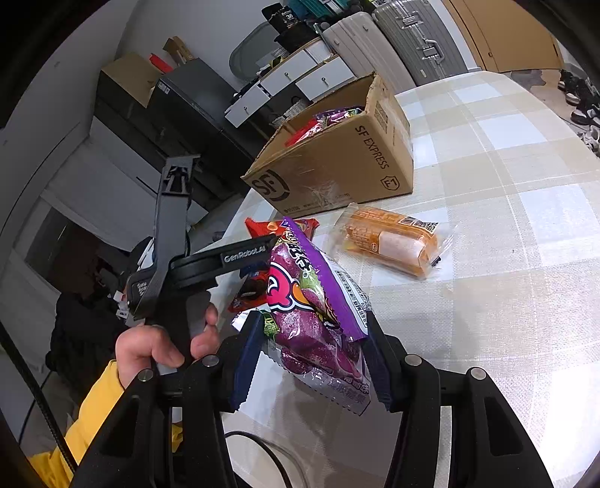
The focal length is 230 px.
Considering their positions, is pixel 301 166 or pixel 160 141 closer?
pixel 301 166

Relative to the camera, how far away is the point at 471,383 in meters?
0.06

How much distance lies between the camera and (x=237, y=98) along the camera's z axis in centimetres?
151.5

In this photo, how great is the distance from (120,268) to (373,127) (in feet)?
12.09

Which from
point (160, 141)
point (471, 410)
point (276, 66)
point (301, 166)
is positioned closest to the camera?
point (471, 410)

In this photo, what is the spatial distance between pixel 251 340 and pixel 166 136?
9.146ft

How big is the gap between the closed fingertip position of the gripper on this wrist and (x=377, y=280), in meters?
0.10

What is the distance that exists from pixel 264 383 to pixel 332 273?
0.575 feet

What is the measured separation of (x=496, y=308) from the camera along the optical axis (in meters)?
0.12

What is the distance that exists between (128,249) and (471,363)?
13.107 ft

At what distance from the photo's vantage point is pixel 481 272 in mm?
144

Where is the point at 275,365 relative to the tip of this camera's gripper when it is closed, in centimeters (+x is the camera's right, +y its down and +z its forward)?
(-3.8, 7.6, 9.6)

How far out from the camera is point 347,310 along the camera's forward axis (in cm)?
10.4

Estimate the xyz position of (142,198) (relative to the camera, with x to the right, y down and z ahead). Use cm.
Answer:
(-270.0, -99.6, 287.1)

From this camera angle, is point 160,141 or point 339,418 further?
point 160,141

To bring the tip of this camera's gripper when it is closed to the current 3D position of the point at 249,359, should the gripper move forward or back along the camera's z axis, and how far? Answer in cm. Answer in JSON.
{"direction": "back", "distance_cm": 4.4}

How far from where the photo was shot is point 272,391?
0.21 m

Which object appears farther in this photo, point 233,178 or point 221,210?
point 221,210

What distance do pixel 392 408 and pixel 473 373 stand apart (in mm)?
33

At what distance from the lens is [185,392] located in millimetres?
56

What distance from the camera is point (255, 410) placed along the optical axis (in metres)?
0.20

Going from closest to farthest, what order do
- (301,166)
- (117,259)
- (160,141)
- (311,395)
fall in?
(311,395), (301,166), (160,141), (117,259)

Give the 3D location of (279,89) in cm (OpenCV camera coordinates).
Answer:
(-23.3, -128.2, 137.0)

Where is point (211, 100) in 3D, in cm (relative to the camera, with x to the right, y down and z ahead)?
(-92.9, -150.2, 162.9)

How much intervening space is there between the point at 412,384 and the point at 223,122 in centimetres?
229.8

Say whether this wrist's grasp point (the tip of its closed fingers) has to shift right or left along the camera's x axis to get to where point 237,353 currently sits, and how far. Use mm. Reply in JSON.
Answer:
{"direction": "left", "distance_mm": 29}

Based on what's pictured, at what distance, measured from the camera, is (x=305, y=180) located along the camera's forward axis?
277 mm
